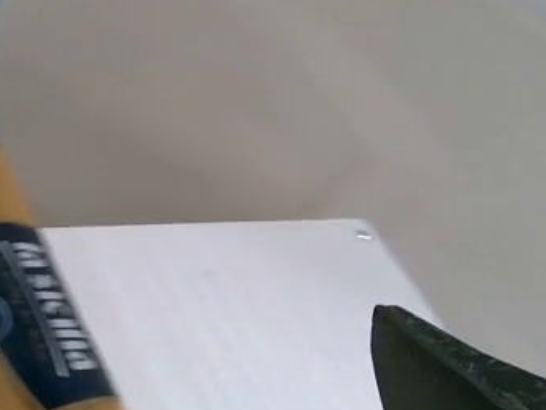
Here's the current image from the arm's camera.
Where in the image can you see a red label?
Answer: This photo doesn't show any red label.
Any dark blue label in view?
Answer: yes
